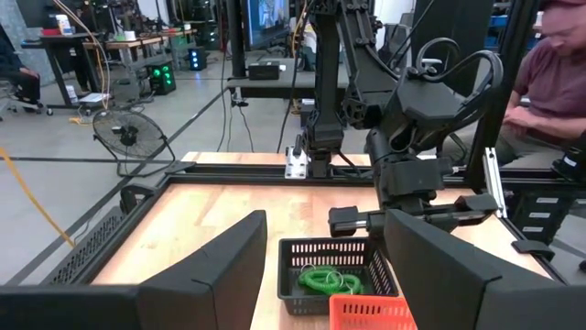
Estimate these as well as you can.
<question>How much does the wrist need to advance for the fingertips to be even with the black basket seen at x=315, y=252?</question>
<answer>0.306 m</answer>
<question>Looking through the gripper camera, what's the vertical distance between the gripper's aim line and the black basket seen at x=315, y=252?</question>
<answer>down: 0.236 m</answer>
